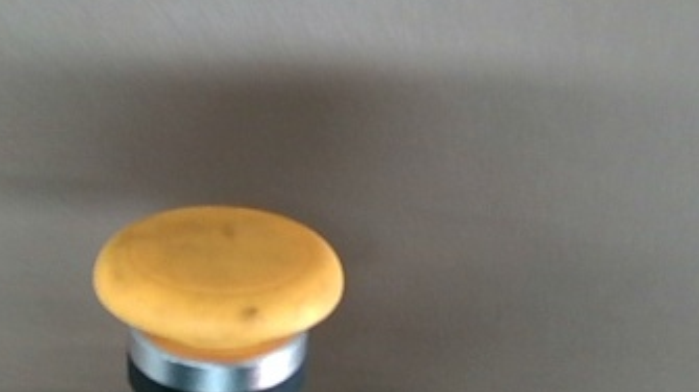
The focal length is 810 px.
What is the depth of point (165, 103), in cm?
17.5
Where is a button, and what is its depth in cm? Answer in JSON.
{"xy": [218, 282], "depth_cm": 12.4}
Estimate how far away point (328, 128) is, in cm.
17.6
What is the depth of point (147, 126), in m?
0.176
